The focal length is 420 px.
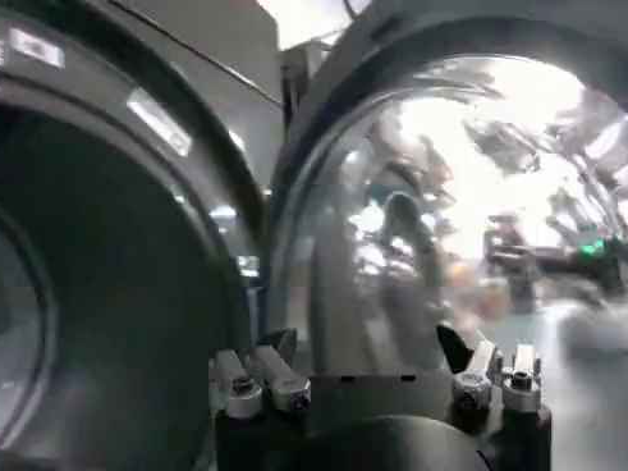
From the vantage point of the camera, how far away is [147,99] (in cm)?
42.1

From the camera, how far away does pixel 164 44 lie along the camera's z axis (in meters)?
0.425

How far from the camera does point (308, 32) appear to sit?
7.489ft

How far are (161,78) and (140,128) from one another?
57 mm

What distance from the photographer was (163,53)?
1.391 feet

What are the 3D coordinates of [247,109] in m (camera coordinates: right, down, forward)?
(-0.080, -0.155, 0.532)

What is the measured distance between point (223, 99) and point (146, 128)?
0.353 feet

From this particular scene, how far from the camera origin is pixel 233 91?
1.673 feet

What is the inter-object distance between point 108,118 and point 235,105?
0.160 meters

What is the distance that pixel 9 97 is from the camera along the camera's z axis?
33.1cm

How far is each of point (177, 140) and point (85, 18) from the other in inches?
4.85

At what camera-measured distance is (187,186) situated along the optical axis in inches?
17.77

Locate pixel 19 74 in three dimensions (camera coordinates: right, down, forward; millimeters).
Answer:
(-218, -119, 336)

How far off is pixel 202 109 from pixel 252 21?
0.180 metres

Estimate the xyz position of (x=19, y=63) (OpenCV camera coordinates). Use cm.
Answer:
(-21.8, -12.8, 33.7)

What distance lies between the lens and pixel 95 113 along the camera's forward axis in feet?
1.245

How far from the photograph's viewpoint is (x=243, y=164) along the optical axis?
1.669 ft

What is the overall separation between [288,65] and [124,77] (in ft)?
1.286
